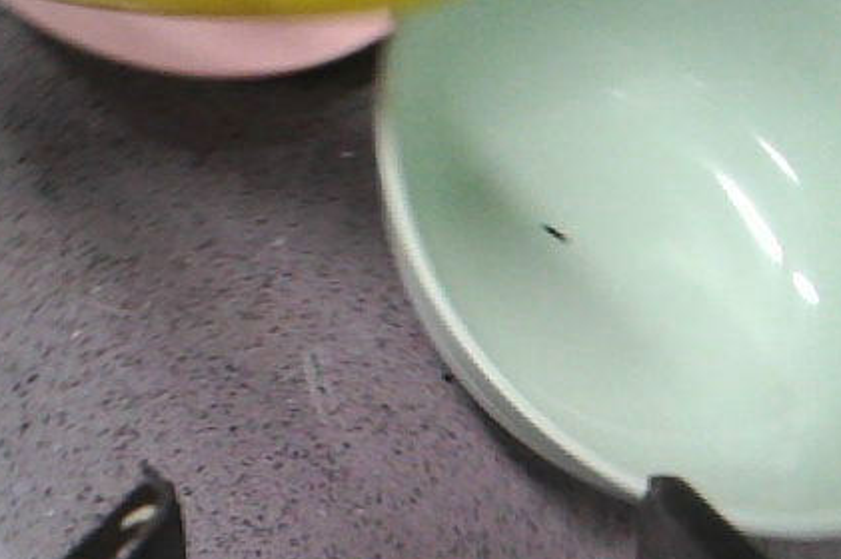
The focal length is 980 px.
Please say if the green bowl @ (712, 166) is on the left or right of the tool. Answer in a sentence. Horizontally, the green bowl @ (712, 166) is offset from the gripper to the right.
Distance from the jaw tips to the green bowl @ (712, 166) along the approach axis? Answer in a sentence. Along the gripper's pointing direction, the green bowl @ (712, 166) lies ahead of the fingertips by 254 millimetres.
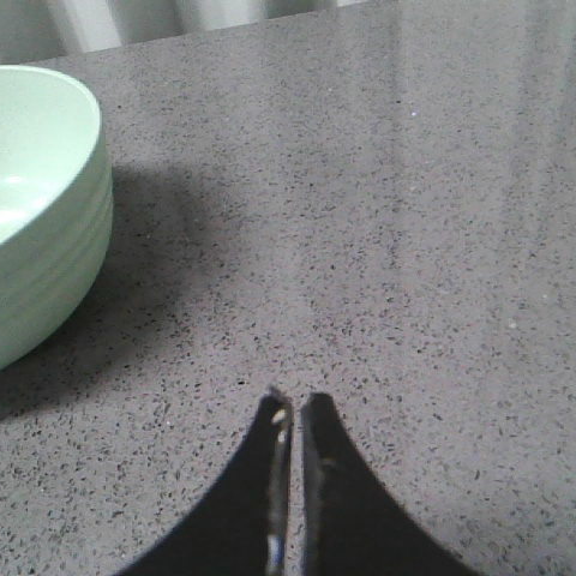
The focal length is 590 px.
Please say if the bowl @ (9, 171) is on the left or right of the tool. Answer in a sentence. Horizontally, the bowl @ (9, 171) is offset from the gripper to the left.
Distance from the jaw tips to the bowl @ (9, 171) along the approach axis? Answer in a sentence. Along the gripper's pointing direction, the bowl @ (9, 171) lies ahead of the fingertips by 262 millimetres.
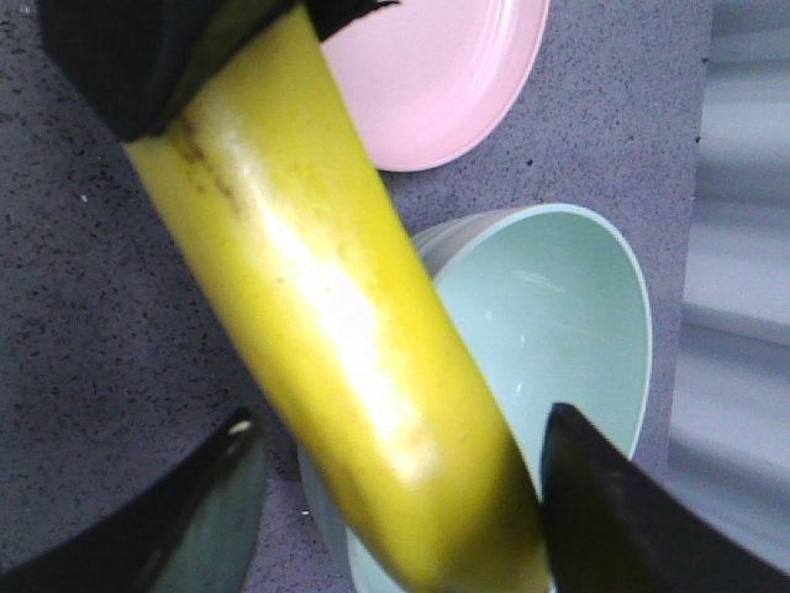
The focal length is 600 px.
Please say if the bowl @ (541, 287) is on the left or right of the tool. Answer in a sentence. Horizontally, the bowl @ (541, 287) is offset from the gripper to the right.
Distance from the jaw tips to the pink plate @ (432, 73) along the approach axis? Answer in a sentence. Along the gripper's pointing direction, the pink plate @ (432, 73) lies ahead of the fingertips by 223 millimetres.
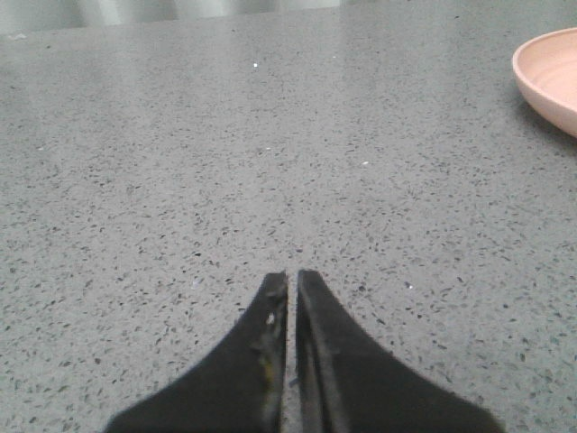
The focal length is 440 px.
Please say if the pink plate @ (545, 60) is on the left or right of the tool. Answer in a sentence. Horizontally, the pink plate @ (545, 60) is offset from the gripper to the right.
Distance from the jaw tips to the pink plate @ (545, 60) along the approach axis? Answer in a sentence. Along the gripper's pointing direction, the pink plate @ (545, 60) lies ahead of the fingertips by 231 millimetres.
